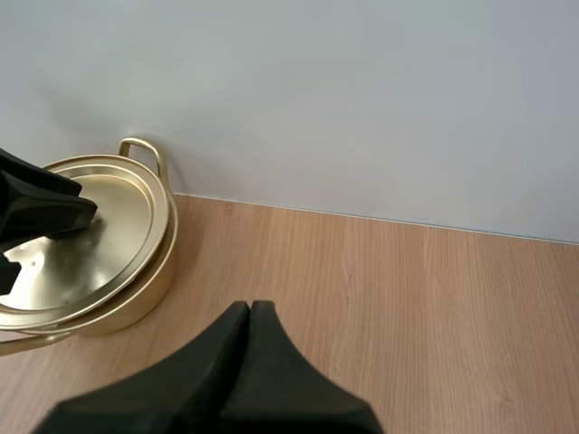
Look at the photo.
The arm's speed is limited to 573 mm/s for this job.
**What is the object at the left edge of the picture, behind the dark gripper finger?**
It is a gold-coloured metal pot with a lid.

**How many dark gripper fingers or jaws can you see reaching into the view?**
There are two.

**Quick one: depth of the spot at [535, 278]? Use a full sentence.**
The range from the camera to the spot at [535, 278] is 34.1 cm.

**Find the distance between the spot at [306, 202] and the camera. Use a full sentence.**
In camera coordinates, the spot at [306, 202] has a depth of 38.7 cm.

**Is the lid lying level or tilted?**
Tilted

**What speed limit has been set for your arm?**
My arm's speed limit is 573 mm/s.

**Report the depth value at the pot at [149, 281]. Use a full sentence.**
The pot at [149, 281] has a depth from the camera of 27.7 cm.

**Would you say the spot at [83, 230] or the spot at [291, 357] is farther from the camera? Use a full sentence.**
Comparing the spot at [83, 230] with the spot at [291, 357], the object at greater depth is the spot at [83, 230].

